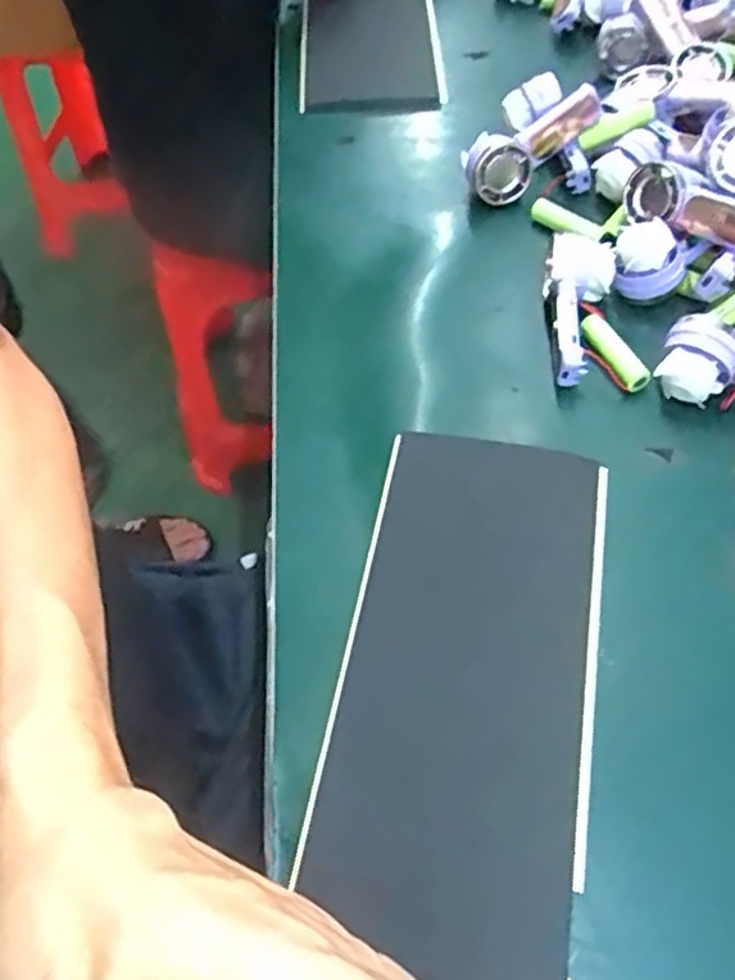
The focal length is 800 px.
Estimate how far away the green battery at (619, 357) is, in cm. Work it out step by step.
Edges: (582, 316), (643, 389)
Actual size ≈ 5.3 cm
Size in pixels = √((643 − 582)² + (389 − 316)²) = 95 px
Distance = focal length × actual size ÷ size in pixels = 800 × 5.3 ÷ 95 = 44.6 cm
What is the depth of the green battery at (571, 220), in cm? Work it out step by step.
Edges: (531, 205), (602, 240)
Actual size ≈ 5.1 cm
Size in pixels = √((602 − 531)² + (240 − 205)²) = 79 px
Distance = focal length × actual size ÷ size in pixels = 800 × 5.1 ÷ 79 = 51.6 cm
